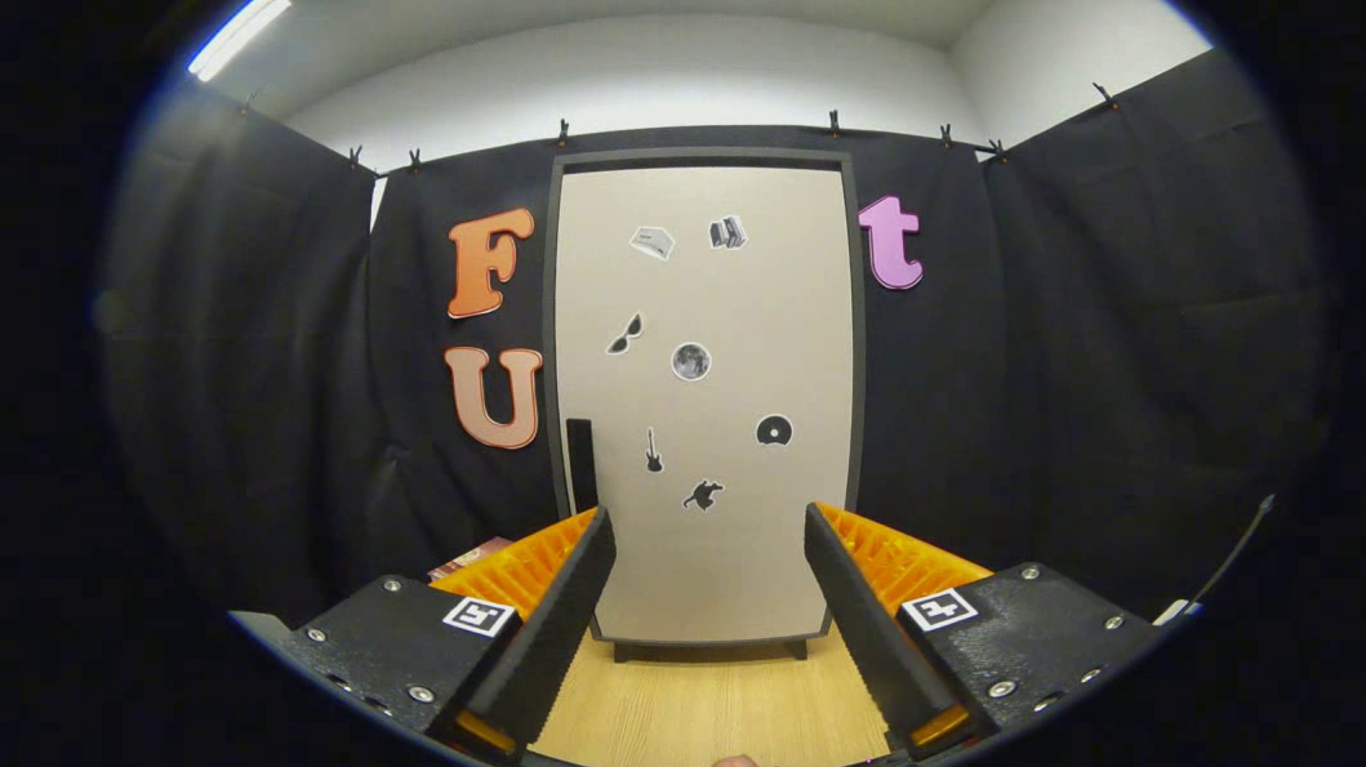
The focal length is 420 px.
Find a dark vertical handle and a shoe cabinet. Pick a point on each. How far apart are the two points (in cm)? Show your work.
Dark vertical handle: pixel (581, 462), depth ≈ 45.2 cm
Shoe cabinet: pixel (703, 397), depth ≈ 46.6 cm
Difference in the image plane ≈ 16.7 cm
Depth difference = 46.6 − 45.2 = 1.4 cm
Distance = √(difference in the image plane² + depth difference²) = √(16.7² + 1.4²) = 16.8 cm
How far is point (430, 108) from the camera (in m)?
1.055
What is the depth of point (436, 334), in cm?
91.7
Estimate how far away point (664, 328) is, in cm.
46.6
